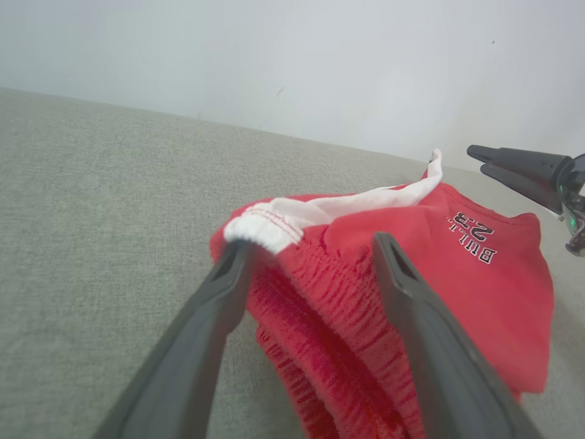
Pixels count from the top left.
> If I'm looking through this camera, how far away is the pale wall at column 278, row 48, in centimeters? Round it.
46
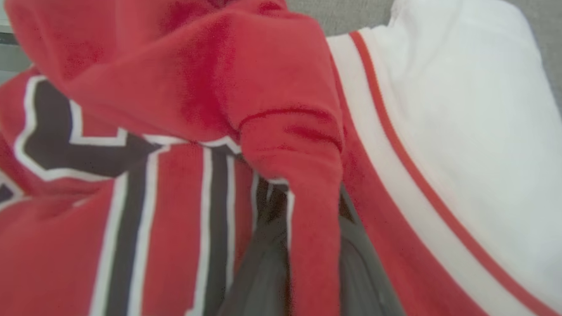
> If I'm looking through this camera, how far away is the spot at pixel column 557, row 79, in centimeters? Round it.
11
